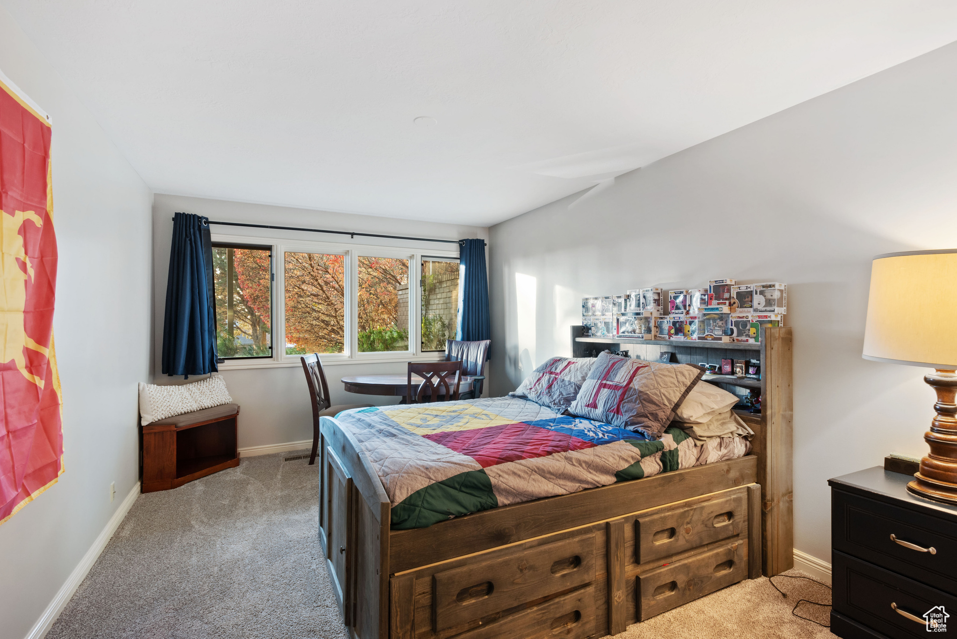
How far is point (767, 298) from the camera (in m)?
2.441
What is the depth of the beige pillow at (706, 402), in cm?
242.8
